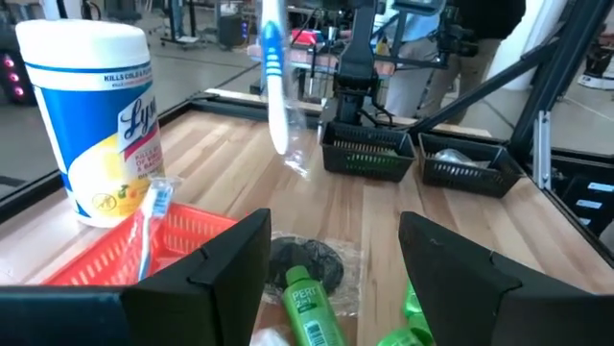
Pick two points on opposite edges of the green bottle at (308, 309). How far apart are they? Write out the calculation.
Physical span ≈ 3.9 cm
Endpoints: (287, 316), (329, 303)
Apparent span = √((329 - 287)² + (316 - 303)²) = 44 px
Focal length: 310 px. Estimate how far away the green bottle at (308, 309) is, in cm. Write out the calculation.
Distance from the camera = focal length · physical span / apparent span = 310 · 3.9 / 44 = 27.5 cm
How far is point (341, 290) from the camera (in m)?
0.318
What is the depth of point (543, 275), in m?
0.064
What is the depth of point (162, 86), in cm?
342.4
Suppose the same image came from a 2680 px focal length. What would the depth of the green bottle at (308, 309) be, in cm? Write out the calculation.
Distance from the camera = focal length · physical span / apparent span = 2680 · 3.9 / 44 = 237.5 cm
